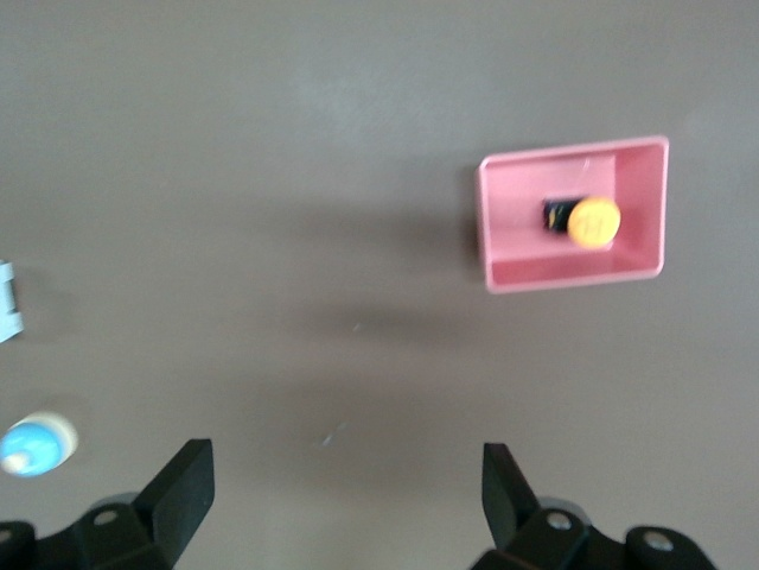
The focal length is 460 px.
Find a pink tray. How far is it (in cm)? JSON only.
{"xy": [525, 258], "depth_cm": 44.3}
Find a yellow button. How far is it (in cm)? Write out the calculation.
Pixel: (594, 219)
Endpoints: (587, 248), (600, 197)
Size in pixels = √((600 - 587)² + (248 - 197)²) = 53 px
Real size ≈ 4.0 cm
Depth = focal length · real size / size in pixels = 460 · 4.0 / 53 = 34.7 cm
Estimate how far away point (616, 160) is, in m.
0.42
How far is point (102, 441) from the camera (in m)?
0.51
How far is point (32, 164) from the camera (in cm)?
43.1
